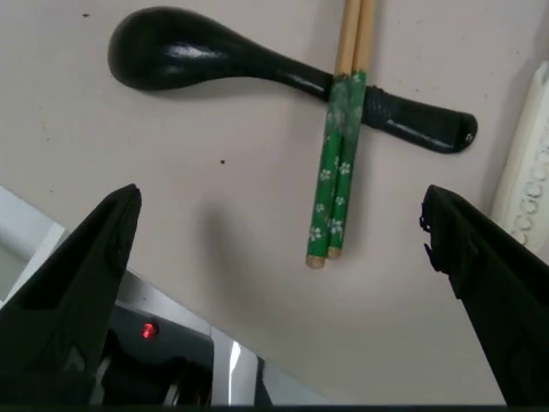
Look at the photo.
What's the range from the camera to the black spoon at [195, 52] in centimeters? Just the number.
15.2
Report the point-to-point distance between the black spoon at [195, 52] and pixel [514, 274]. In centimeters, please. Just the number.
13.5
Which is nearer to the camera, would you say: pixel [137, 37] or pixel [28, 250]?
pixel [137, 37]
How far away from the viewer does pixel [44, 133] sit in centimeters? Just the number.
17.5
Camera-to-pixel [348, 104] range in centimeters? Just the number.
14.7
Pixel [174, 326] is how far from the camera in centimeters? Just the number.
71.8
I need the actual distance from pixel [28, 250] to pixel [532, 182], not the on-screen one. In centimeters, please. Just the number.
68.2
